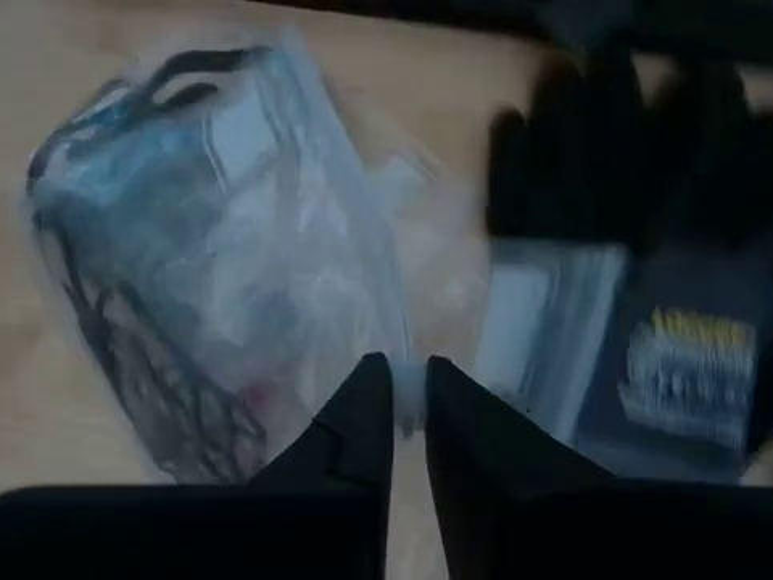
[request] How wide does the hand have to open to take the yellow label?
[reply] 43 millimetres
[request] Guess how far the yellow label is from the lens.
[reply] 183 millimetres
